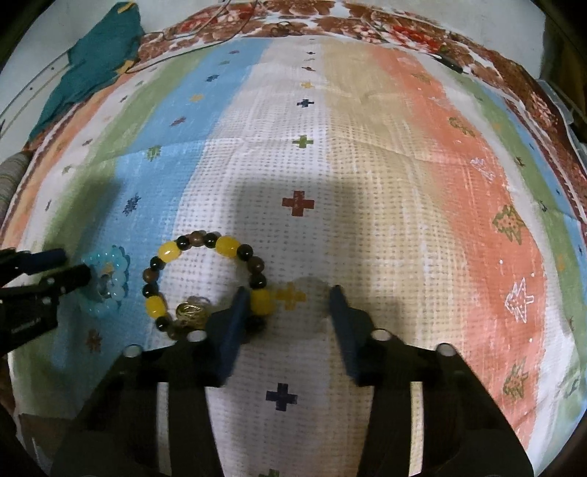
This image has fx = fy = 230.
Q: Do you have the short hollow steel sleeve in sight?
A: nope
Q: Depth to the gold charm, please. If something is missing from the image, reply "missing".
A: approx. 11.3 cm
